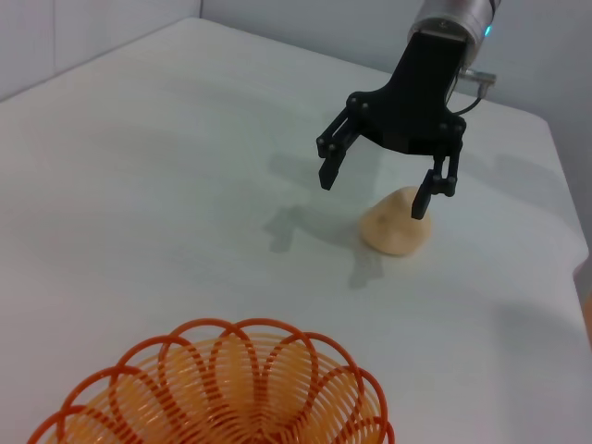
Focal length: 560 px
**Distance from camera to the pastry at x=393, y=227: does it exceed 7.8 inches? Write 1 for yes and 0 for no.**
1

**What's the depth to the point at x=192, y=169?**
The camera is 20.9 inches from the point at x=192, y=169.

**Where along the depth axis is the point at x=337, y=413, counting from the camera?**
Depth: 12.6 inches.

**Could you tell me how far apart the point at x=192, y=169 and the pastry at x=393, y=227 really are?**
Straight line: 7.7 inches.

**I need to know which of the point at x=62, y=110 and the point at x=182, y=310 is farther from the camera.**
That would be the point at x=62, y=110.

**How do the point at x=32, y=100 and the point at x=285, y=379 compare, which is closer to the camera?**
It's the point at x=285, y=379.

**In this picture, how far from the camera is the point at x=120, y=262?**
Approximately 15.8 inches.

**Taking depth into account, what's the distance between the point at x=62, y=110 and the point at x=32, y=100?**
Somewhere around 1.3 inches.

